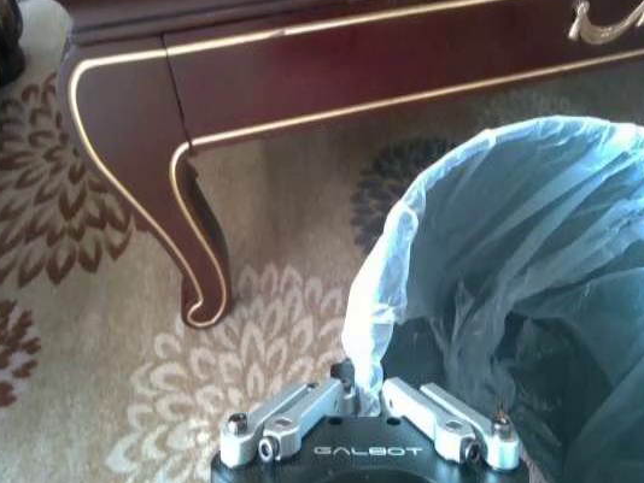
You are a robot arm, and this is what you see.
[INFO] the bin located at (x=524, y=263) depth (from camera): 24.5 cm
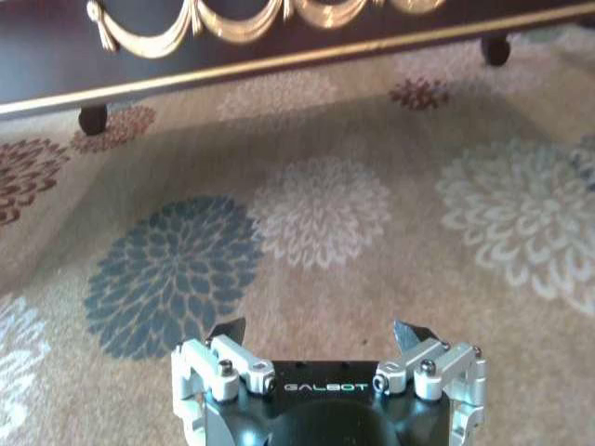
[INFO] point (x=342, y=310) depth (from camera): 57.0 cm
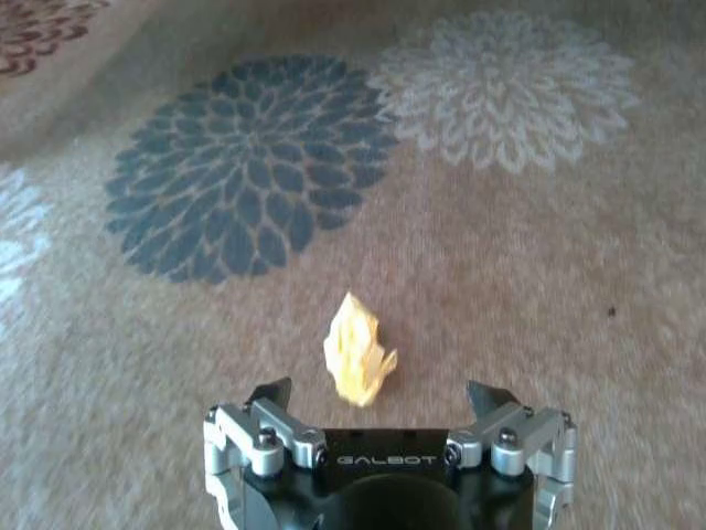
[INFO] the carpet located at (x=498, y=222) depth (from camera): 38.5 cm
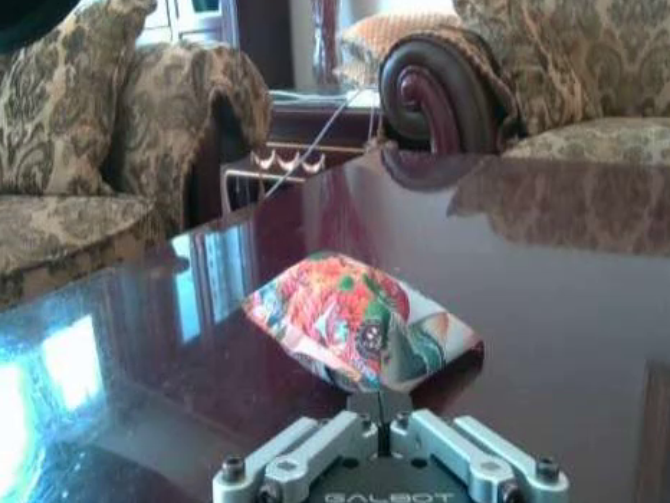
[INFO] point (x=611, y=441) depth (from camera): 19.6 cm
